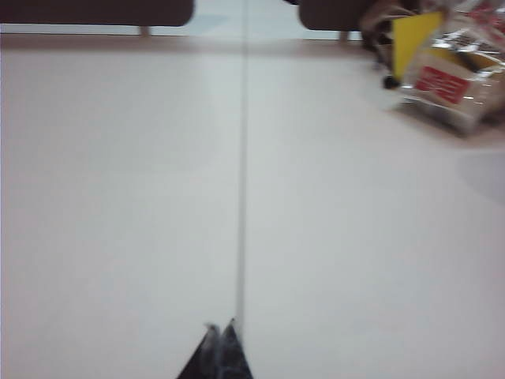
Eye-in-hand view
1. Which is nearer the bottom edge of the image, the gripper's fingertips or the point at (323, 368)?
the point at (323, 368)
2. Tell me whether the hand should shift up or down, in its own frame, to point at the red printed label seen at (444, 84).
down
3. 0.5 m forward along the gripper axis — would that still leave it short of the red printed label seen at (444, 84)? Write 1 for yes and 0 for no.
0
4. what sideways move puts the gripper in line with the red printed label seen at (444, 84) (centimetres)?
22.3 cm right
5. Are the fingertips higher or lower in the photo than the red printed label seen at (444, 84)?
lower
